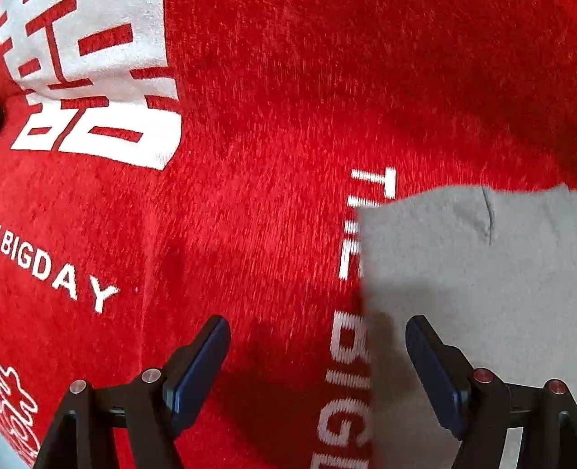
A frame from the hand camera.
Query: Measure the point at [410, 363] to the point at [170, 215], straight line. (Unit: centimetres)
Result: 19
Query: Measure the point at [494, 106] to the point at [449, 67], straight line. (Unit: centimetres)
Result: 4
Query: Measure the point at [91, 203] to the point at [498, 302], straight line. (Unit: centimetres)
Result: 32
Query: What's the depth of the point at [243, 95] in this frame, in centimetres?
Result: 21
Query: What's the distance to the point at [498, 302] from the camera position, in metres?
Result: 0.13
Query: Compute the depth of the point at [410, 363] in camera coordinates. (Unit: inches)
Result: 5
